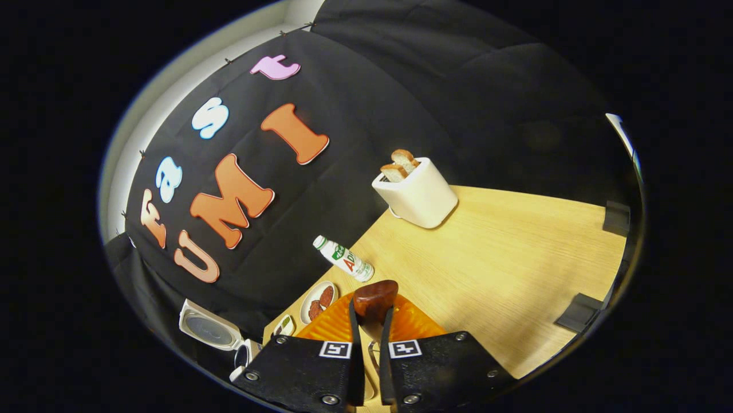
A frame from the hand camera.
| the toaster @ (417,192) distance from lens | 383 mm |
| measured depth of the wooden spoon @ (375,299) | 105 mm |
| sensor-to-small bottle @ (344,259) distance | 446 mm |
